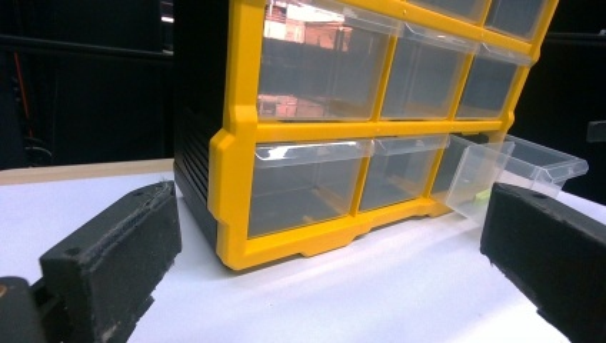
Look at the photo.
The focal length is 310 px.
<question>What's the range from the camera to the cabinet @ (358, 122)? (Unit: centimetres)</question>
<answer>approximately 26.5 cm</answer>
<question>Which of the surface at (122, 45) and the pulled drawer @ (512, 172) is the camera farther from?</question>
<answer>the surface at (122, 45)</answer>
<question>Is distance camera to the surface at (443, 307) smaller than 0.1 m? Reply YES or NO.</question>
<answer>NO</answer>
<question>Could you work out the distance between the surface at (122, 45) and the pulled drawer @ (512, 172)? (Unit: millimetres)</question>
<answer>approximately 1204 mm</answer>
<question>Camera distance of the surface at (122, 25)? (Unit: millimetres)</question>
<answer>approximately 1042 mm</answer>
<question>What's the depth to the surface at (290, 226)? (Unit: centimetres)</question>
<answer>approximately 27.0 cm</answer>
